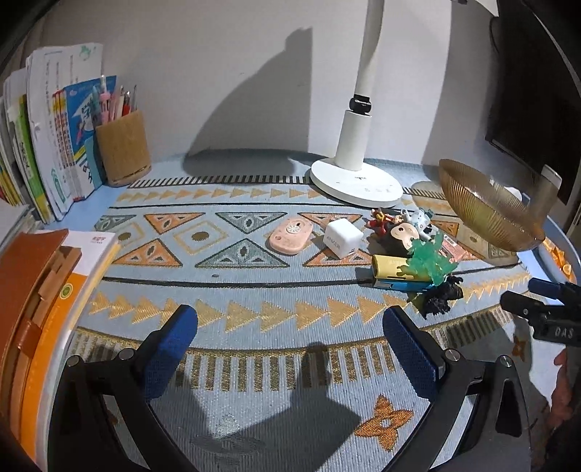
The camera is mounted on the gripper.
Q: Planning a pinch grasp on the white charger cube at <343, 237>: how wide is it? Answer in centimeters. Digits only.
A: 3.9
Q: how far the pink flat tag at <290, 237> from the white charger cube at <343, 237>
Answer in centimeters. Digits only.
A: 5.1
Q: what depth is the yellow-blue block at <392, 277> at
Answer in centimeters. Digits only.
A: 17.7
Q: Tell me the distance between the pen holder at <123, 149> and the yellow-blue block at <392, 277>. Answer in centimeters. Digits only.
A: 42.3
